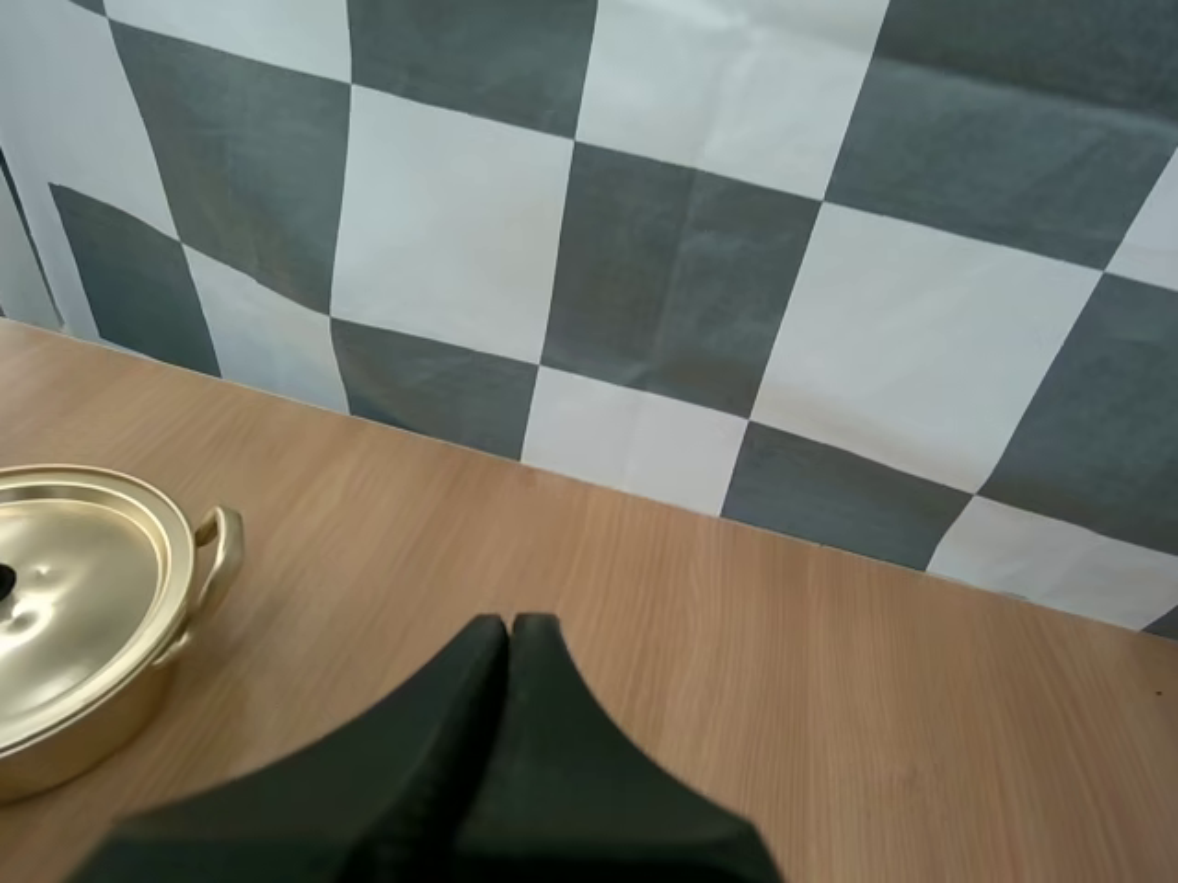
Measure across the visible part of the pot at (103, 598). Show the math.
Actual span ~ 13.7 cm
Opposite edges: (121, 475), (121, 744)
Span in pixels = 744 - 475 = 269 px
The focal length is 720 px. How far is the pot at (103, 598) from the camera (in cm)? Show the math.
Depth = focal length * actual span / span in pixels = 720 * 13.7 / 269 = 36.7 cm
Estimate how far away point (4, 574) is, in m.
0.32
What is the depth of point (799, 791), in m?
0.39
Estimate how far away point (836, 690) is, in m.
0.44
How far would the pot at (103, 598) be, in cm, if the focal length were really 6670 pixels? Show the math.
Depth = focal length * actual span / span in pixels = 6670 * 13.7 / 269 = 339.7 cm
